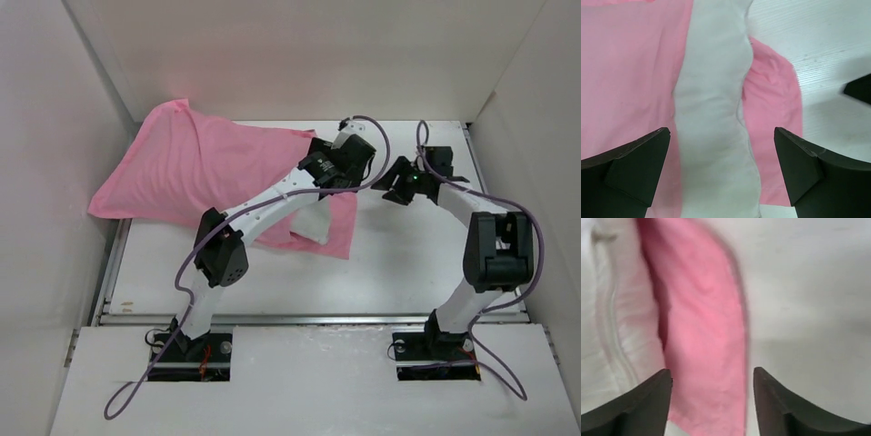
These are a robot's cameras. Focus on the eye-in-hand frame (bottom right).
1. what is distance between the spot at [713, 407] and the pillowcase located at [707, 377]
40 millimetres
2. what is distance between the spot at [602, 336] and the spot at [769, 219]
175 millimetres
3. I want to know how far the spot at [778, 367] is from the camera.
218 millimetres
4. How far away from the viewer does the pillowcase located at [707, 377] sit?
287 millimetres
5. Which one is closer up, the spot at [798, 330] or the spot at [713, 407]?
the spot at [798, 330]
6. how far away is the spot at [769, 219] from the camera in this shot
189 millimetres
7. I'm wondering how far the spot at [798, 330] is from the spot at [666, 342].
177 millimetres
